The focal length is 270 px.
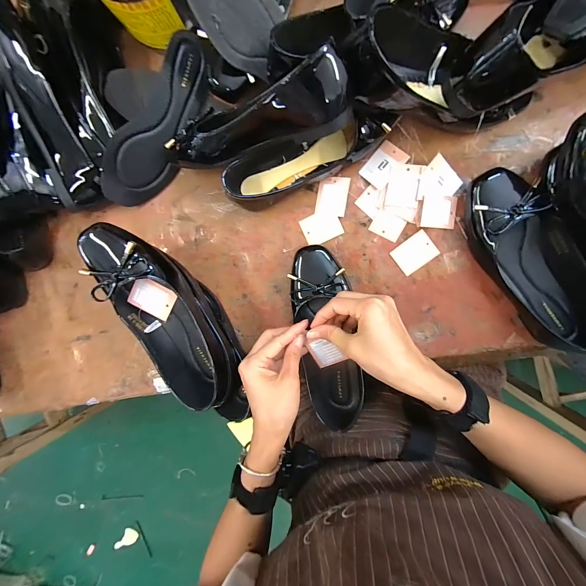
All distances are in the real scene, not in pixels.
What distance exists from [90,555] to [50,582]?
0.744 feet

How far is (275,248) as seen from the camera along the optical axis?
0.379 metres

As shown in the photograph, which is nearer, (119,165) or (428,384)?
(428,384)

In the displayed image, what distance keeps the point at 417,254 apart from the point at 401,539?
0.955 ft

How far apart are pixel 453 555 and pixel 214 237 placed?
39.9 cm

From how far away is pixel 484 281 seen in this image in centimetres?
35.7

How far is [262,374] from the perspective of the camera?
0.285 meters

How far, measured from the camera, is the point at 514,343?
1.151 feet

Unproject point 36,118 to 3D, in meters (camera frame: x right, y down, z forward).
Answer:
(-0.297, -0.202, 0.316)

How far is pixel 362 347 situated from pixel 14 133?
50.4 centimetres

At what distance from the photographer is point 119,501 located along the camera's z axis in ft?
4.487

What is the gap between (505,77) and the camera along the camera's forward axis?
9.94 inches

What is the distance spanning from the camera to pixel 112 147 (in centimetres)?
34.0

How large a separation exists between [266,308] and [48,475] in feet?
5.773

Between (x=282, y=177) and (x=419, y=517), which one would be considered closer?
(x=419, y=517)

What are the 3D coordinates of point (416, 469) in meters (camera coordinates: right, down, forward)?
(0.131, 0.187, 0.289)

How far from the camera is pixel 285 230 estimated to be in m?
0.374

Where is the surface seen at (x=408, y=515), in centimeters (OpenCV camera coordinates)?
(8.9, 17.3, 21.2)

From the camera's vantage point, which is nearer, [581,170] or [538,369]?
[581,170]

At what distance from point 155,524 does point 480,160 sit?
195.3cm

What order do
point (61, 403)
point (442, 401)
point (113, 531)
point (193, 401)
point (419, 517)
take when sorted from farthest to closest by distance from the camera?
point (113, 531)
point (61, 403)
point (193, 401)
point (442, 401)
point (419, 517)

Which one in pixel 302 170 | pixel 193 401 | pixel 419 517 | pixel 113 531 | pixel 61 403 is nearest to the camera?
pixel 419 517

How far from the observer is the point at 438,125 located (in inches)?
12.83
